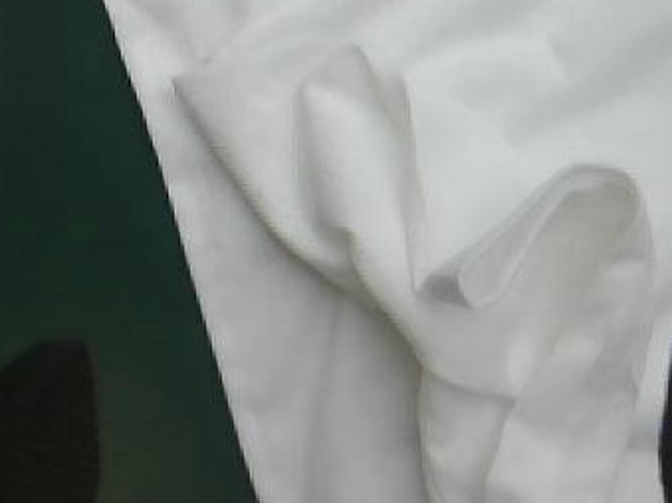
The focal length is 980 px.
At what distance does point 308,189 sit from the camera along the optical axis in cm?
30.8

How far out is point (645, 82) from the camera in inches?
12.36

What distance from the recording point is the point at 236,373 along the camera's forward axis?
318 millimetres

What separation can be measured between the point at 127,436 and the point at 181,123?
0.333 feet

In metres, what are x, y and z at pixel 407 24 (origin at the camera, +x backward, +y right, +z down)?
(-0.317, 0.023, -0.075)

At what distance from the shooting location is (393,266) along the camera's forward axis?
30.0 centimetres

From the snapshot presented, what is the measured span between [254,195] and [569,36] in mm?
116

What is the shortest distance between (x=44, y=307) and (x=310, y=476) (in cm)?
10.2

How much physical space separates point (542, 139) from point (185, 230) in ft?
0.393

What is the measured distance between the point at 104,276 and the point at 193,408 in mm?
52

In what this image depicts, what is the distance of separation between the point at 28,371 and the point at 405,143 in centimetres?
21.3

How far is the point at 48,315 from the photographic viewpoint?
1.077 ft

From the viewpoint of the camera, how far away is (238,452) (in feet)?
1.056

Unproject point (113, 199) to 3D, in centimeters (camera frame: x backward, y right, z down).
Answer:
(-32.5, -7.3, -1.8)

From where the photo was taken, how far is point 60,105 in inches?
12.84

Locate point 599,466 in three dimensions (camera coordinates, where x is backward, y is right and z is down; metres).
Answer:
(-0.299, 0.079, 0.064)

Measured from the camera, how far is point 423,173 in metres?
0.308

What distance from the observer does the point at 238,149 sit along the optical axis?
311 mm
